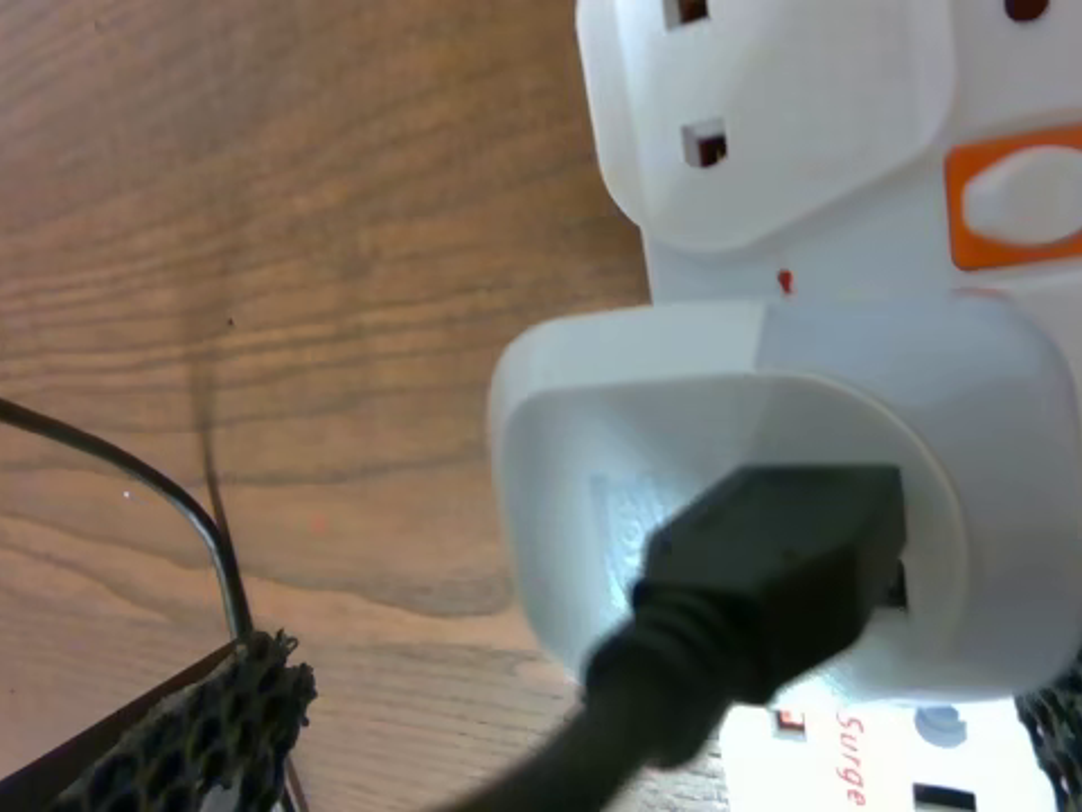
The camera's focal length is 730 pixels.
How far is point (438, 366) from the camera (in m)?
0.163
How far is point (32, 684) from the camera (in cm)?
28.5
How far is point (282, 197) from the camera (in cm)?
17.1
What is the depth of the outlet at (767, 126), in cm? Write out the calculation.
Physical span ≈ 4.6 cm
Edge pixels: (596, 126), (941, 126)
Span in pixels = 941 − 596 = 345 px
Distance from the camera = focal length × physical span ÷ span in pixels = 730 × 4.6 ÷ 345 = 9.7 cm
